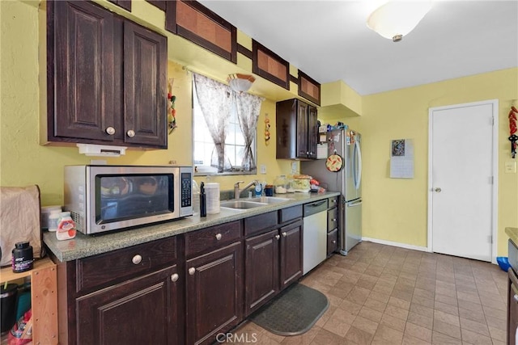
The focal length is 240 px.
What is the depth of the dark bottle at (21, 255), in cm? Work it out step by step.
Endpoints: (23, 241), (23, 272)
Physical size ≈ 13.1 cm
Apparent size = 272 − 241 = 31 px
Distance from the camera = focal length × physical size / apparent size = 240 × 13.1 / 31 = 101.4 cm
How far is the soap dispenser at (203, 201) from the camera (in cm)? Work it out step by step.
Endpoints: (201, 182), (203, 217)
Physical size ≈ 23.6 cm
Apparent size = √((203 − 201)² + (217 − 182)²) = 35 px
Distance from the camera = focal length × physical size / apparent size = 240 × 23.6 / 35 = 161.8 cm
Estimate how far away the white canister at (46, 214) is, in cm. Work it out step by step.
Endpoints: (47, 205), (47, 229)
Physical size ≈ 12.6 cm
Apparent size = 229 − 205 = 24 px
Distance from the camera = focal length × physical size / apparent size = 240 × 12.6 / 24 = 126.0 cm
